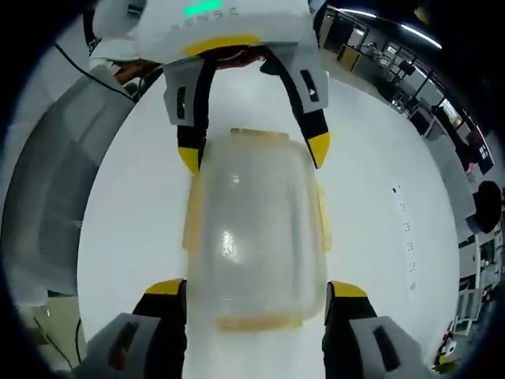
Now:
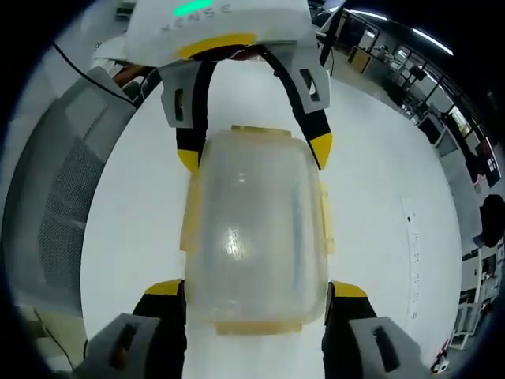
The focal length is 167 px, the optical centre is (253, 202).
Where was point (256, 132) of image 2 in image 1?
moved
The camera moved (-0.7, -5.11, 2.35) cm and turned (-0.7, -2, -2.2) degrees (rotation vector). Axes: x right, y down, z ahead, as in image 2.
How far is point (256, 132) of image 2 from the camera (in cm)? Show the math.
In image 1: it moved, so can't triangulate
Depth by eye: about 15.5 cm
